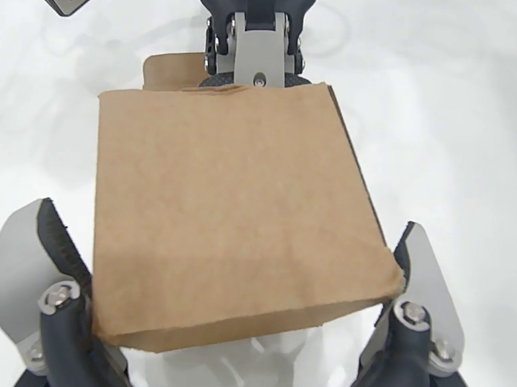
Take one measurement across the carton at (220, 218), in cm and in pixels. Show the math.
True size ≈ 8.2 cm
Endpoints: (95, 223), (375, 213)
Size in pixels = √((375 − 95)² + (223 − 213)²) = 280 px
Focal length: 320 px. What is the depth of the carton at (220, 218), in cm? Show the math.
Depth = focal length × true size ÷ size in pixels = 320 × 8.2 ÷ 280 = 9.4 cm
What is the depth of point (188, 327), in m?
0.079
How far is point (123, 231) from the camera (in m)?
0.087
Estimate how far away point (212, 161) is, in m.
0.099
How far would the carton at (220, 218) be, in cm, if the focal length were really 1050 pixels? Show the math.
Depth = focal length × true size ÷ size in pixels = 1050 × 8.2 ÷ 280 = 30.8 cm
